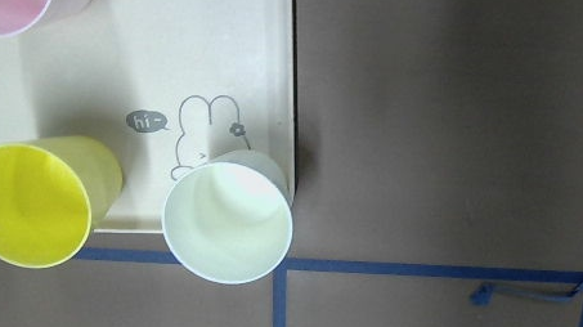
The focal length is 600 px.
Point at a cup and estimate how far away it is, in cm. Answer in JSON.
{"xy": [228, 216], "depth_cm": 43.8}
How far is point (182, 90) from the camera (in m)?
0.41
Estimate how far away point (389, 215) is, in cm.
44.1
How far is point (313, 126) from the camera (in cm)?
42.1
